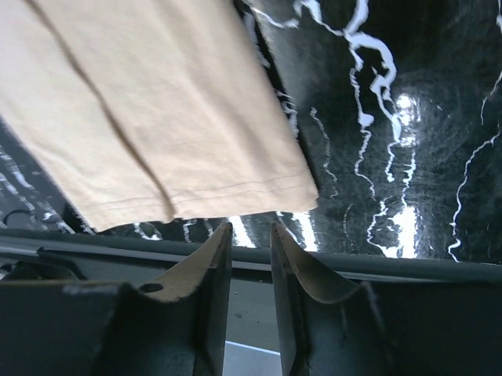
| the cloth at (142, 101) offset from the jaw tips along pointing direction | 89 mm |
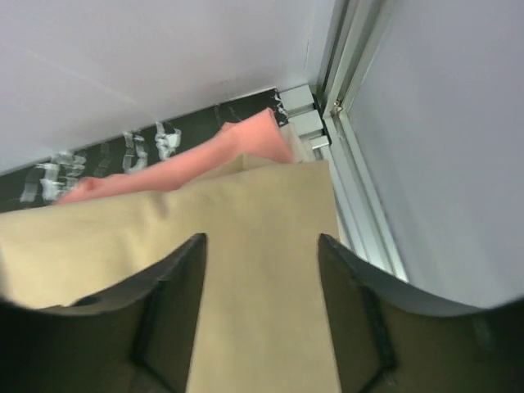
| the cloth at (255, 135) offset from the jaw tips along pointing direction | 126 mm |
